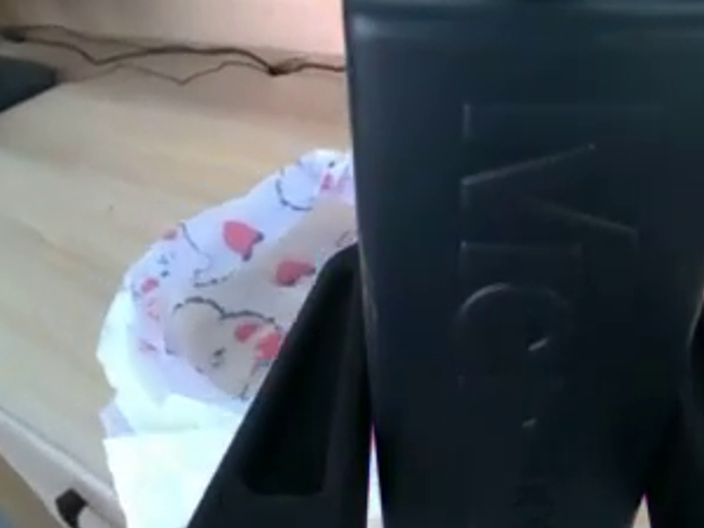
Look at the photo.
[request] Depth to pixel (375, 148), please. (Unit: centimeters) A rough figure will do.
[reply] The camera is 6 cm from pixel (375, 148).
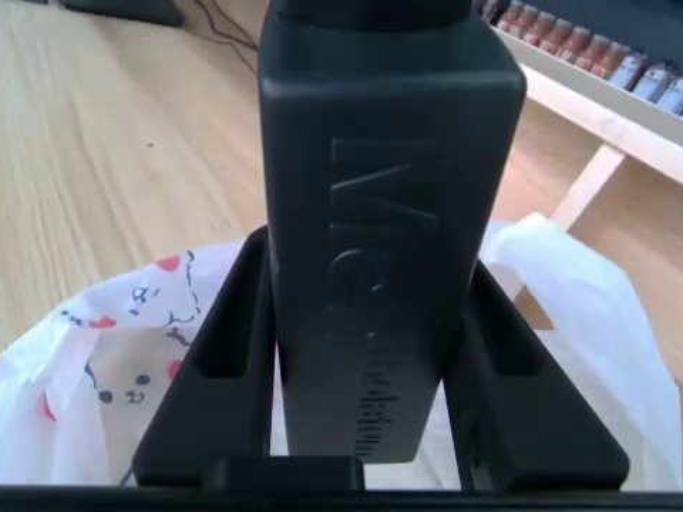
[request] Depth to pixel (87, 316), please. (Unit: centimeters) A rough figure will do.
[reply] The camera is 17 cm from pixel (87, 316).
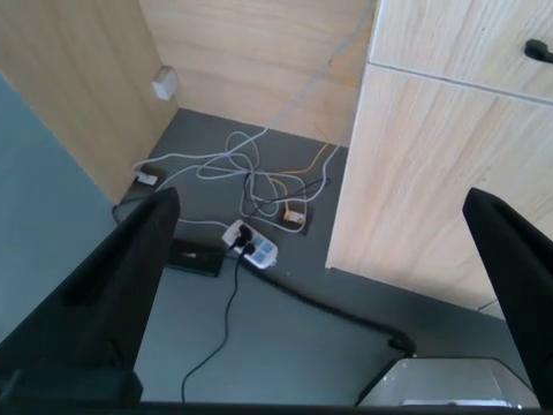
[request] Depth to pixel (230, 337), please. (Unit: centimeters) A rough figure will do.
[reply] The camera is 102 cm from pixel (230, 337).
